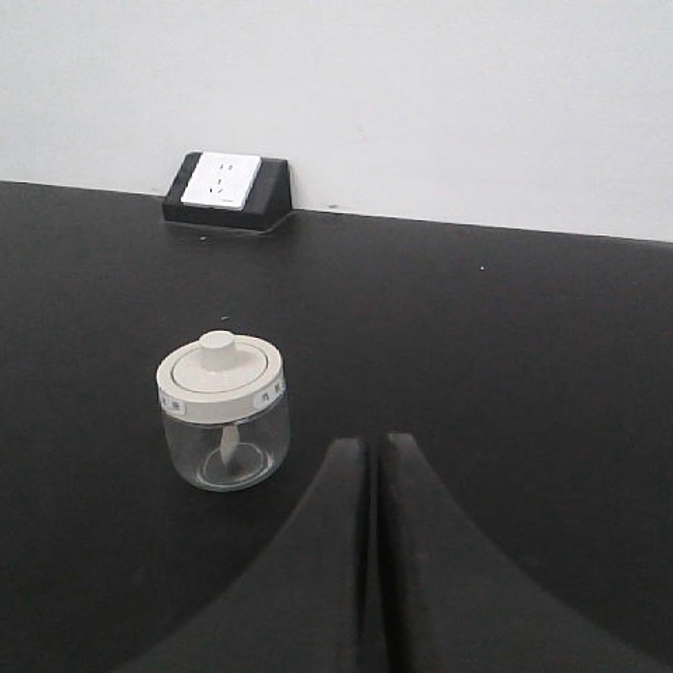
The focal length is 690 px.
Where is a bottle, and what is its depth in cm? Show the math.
Position in the image: (222, 386)
Edge pixels: (213, 331), (236, 489)
Size in pixels = √((236 - 213)² + (489 - 331)²) = 160 px
Real size ≈ 10.5 cm
Depth = focal length × real size / size in pixels = 690 × 10.5 / 160 = 45.3 cm
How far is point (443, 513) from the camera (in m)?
0.089
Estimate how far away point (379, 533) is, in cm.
11.2
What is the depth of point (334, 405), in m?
0.550
